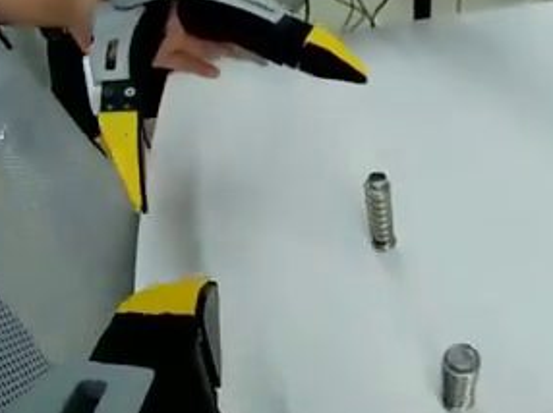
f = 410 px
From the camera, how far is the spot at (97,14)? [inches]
8.6 inches.
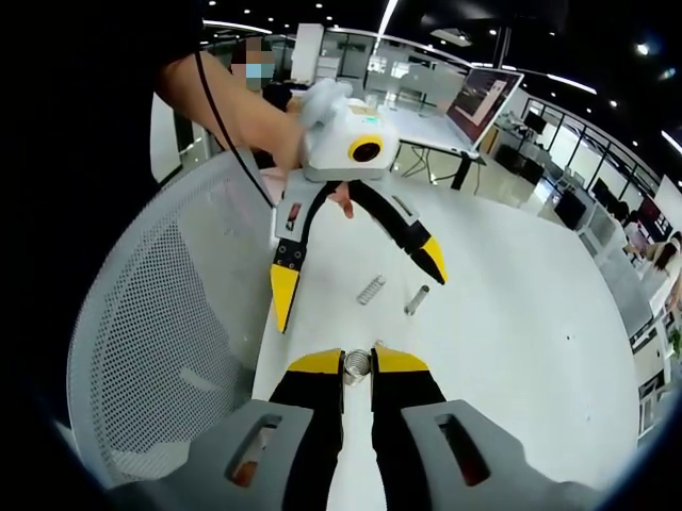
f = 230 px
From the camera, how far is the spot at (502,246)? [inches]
18.3 inches.
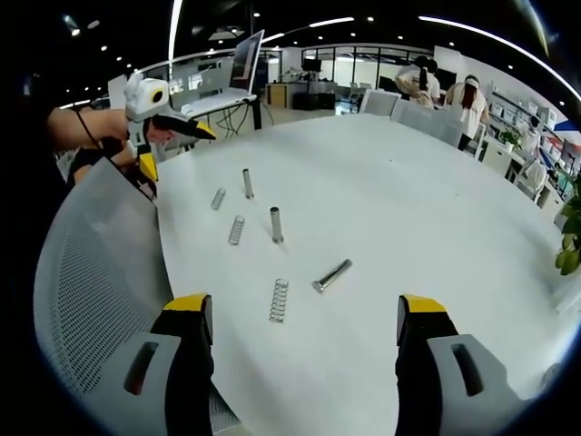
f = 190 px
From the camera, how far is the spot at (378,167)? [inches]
18.6 inches.
